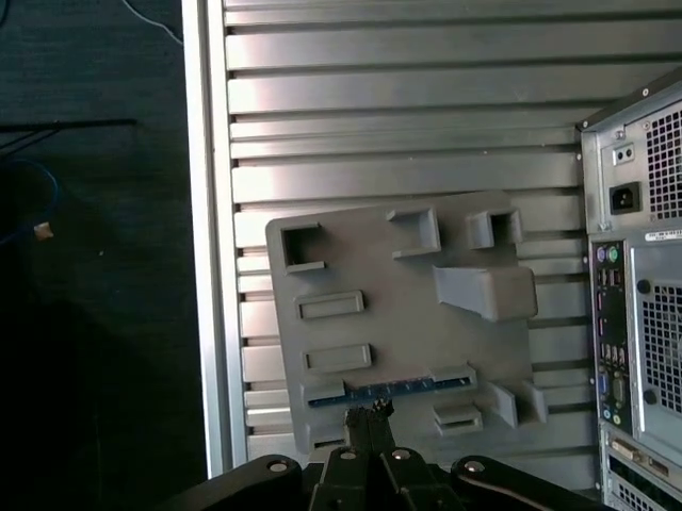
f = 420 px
* **the spot at pixel (260,200) depth estimate:** 375 mm
* **the spot at pixel (292,298) depth estimate:** 368 mm
* **the spot at pixel (398,138) depth (from camera):** 378 mm
* **front-most of the spot at pixel (572,241), the spot at pixel (22,161):** the spot at pixel (572,241)
* **the spot at pixel (244,94) depth estimate:** 375 mm
* **estimated depth of the spot at pixel (130,284):** 1203 mm
* **distance between the spot at pixel (22,161) and the spot at pixel (292,298):** 1253 mm
* **range the spot at pixel (572,241) to the spot at pixel (260,200):** 284 mm
